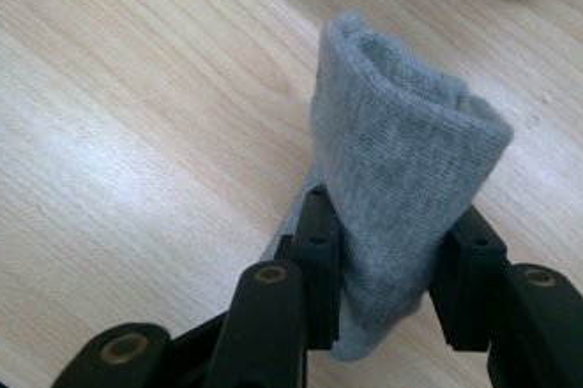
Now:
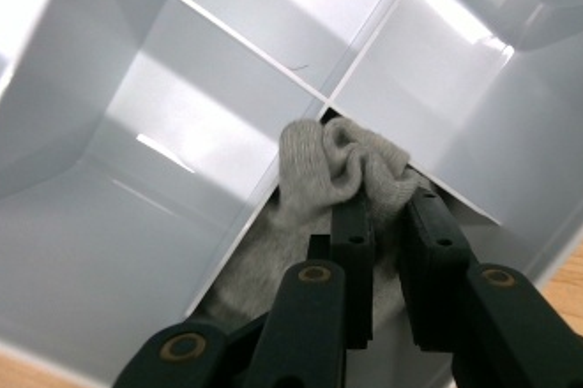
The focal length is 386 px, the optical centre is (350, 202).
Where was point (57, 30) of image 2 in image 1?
out of view
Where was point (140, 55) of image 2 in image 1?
out of view
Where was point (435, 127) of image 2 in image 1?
out of view
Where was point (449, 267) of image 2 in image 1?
on the gripper
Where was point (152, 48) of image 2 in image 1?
out of view
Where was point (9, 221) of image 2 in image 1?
out of view
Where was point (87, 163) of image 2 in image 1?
out of view
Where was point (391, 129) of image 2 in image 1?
out of view
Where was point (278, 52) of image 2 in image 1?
out of view
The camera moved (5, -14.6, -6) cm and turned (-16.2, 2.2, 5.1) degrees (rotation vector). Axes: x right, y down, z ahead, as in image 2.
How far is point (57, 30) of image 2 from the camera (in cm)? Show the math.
In image 1: out of view, so can't triangulate
Estimated depth ≈ 9.1 cm
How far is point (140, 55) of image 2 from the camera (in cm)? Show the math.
In image 1: out of view, so can't triangulate
Estimated depth ≈ 13.5 cm
